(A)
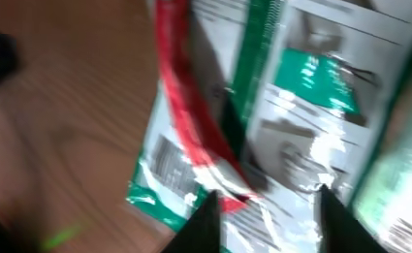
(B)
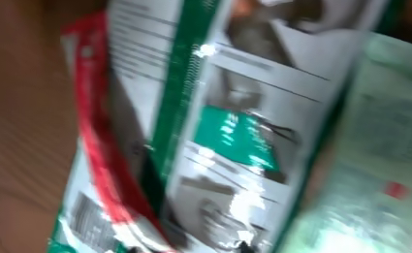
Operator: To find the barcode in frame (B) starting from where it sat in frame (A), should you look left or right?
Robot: left
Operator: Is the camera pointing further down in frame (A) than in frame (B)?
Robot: yes
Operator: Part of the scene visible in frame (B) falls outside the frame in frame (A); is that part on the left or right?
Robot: right
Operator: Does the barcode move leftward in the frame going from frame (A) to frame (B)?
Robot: yes
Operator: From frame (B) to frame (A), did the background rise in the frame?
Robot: yes
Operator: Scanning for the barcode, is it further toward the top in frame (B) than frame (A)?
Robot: no
